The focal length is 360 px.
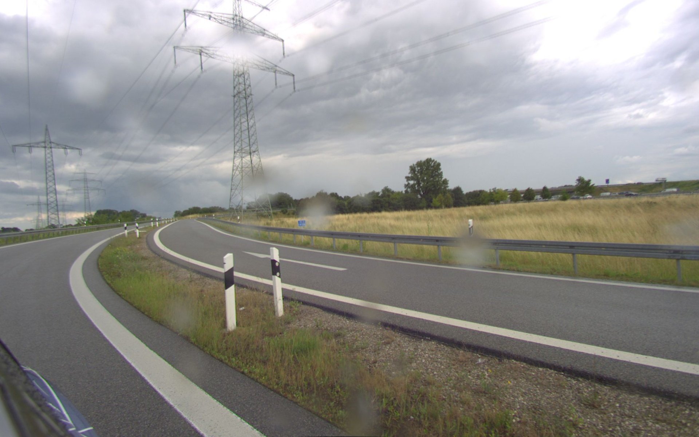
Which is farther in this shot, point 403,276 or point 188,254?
point 188,254

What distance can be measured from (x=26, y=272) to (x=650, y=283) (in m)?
16.9

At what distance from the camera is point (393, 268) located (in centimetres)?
1054

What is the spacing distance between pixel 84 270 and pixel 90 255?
602 cm

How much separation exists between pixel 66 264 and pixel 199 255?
4.78 meters

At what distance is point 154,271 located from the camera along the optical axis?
35.7ft

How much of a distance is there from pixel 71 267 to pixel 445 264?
12.9m

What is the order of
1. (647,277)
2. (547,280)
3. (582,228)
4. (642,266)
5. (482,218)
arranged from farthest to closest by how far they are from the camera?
(482,218) > (582,228) > (642,266) > (647,277) > (547,280)

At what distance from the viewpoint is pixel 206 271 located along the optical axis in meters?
10.1

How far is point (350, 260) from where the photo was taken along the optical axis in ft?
41.6

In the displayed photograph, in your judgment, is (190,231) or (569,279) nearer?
(569,279)

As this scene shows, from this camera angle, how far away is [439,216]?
136 ft

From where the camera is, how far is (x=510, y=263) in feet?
35.6

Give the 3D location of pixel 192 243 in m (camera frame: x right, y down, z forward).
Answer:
(-9.34, 1.53, 22.30)

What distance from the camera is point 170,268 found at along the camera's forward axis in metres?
11.4

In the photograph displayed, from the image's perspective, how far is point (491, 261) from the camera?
13507 millimetres

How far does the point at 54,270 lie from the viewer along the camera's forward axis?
1216 cm

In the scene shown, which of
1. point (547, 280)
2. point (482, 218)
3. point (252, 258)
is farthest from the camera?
point (482, 218)

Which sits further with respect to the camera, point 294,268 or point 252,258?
point 252,258

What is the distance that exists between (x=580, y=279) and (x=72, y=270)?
591 inches

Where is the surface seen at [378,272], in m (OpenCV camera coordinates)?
(0.92, 1.43, 9.66)

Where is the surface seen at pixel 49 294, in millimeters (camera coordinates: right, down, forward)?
(-6454, 1650, 7948)

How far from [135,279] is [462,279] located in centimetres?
791
